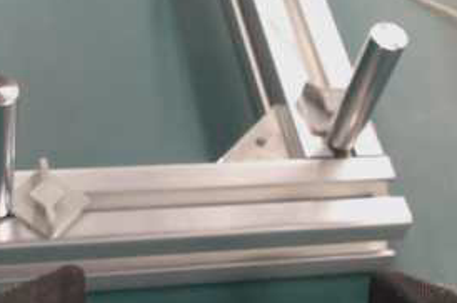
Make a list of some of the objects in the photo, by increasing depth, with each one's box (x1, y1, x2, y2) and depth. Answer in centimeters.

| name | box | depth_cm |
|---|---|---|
| silver metal bracket | [13, 158, 90, 240] | 33.8 |
| silver metal pin | [327, 23, 409, 153] | 34.0 |
| silver metal bracket | [218, 107, 290, 163] | 38.8 |
| silver metal bracket | [297, 82, 345, 137] | 39.6 |

